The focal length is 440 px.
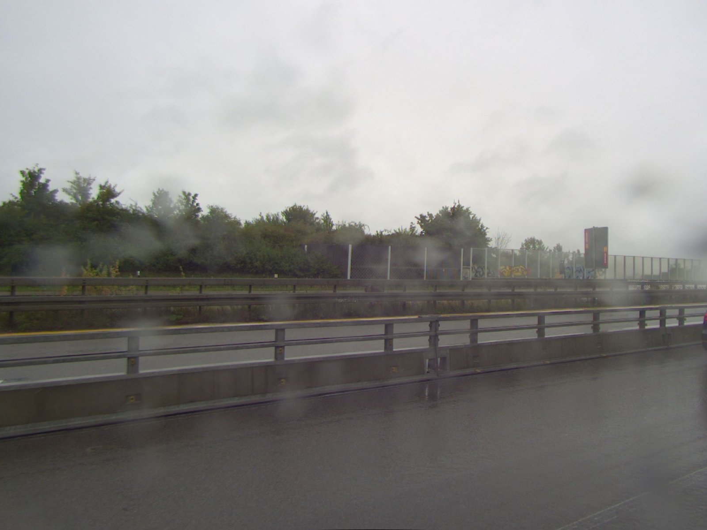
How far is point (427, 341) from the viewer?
6.17 metres

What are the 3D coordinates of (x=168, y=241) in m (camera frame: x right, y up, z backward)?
(-14.56, 1.75, -35.13)

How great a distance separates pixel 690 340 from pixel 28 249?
119 ft

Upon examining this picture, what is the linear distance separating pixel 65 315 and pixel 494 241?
48.5 m

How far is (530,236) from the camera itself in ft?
227

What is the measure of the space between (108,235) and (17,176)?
7524 millimetres

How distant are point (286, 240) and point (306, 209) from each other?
1065 centimetres

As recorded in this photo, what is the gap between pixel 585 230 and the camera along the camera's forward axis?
2201 centimetres

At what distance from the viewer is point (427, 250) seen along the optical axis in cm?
4288

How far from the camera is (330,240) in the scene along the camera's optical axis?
1575 inches

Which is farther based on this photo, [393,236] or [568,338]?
[393,236]

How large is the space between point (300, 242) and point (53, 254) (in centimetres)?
1831

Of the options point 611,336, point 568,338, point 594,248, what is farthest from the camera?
point 594,248

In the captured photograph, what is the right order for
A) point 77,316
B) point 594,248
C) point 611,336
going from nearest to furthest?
1. point 611,336
2. point 77,316
3. point 594,248

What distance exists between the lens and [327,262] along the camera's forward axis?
39.5 meters

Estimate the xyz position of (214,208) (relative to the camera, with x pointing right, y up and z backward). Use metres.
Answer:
(-11.93, 4.65, -38.04)

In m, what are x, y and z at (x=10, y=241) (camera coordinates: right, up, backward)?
(-23.18, 1.49, -30.71)

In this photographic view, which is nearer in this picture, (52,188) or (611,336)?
(611,336)

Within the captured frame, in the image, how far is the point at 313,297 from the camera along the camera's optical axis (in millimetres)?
13175

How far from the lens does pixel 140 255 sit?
3395cm

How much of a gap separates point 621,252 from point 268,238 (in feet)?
149

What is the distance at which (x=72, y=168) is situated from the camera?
33789 millimetres

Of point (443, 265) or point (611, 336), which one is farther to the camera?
point (443, 265)
